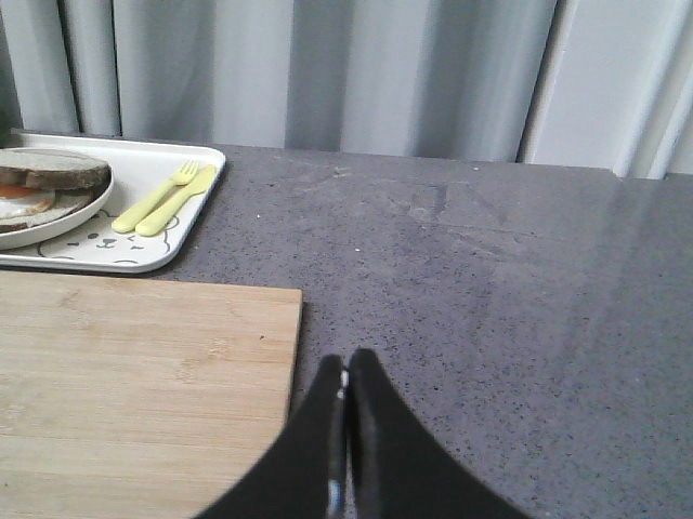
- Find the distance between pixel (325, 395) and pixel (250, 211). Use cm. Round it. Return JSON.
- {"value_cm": 49}
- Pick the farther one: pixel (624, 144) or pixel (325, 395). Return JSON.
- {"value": "pixel (624, 144)"}
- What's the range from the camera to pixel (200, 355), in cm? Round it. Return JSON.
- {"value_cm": 36}
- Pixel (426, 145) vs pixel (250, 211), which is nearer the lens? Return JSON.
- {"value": "pixel (250, 211)"}
